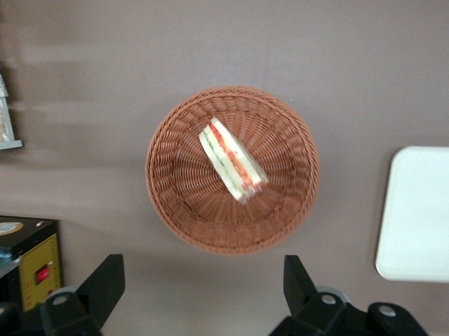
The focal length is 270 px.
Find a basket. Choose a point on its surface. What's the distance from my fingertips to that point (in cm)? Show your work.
Where the fingertips would meet: at (206, 258), depth ≈ 16.3 cm
Basket: at (191, 197), depth ≈ 51.6 cm
Ahead = object depth − fingertip depth = 51.6 − 16.3 = 35.3 cm
Right of the fingertips ≈ -5.5 cm
Down from the fingertips ≈ -0.3 cm
Total distance = √(ahead² + right² + down²) = √(35.3² + (-5.5)² + (-0.3)²) = 35.7 cm
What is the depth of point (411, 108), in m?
0.478
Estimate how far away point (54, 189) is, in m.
0.536
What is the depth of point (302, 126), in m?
0.436
